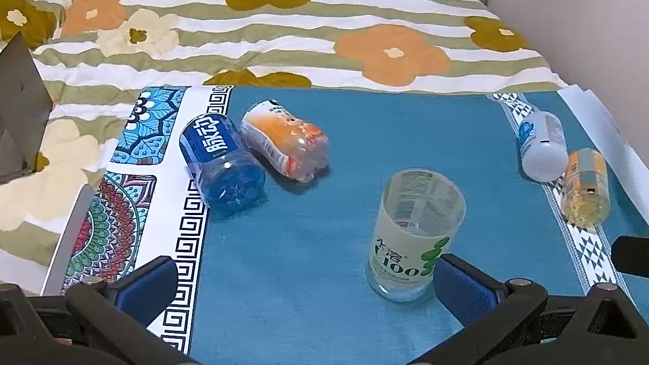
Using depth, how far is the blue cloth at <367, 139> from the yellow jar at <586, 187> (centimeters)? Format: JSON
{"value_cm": 26.9}
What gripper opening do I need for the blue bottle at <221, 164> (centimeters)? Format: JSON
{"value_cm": 5.9}
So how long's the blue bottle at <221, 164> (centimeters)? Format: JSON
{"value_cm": 10.6}
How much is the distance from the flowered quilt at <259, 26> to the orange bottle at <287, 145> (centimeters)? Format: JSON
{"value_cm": 72.9}
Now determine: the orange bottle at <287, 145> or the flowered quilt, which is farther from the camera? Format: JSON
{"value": "flowered quilt"}
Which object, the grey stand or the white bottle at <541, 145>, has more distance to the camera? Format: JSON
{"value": "grey stand"}
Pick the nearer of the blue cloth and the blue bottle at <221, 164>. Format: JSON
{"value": "blue bottle"}
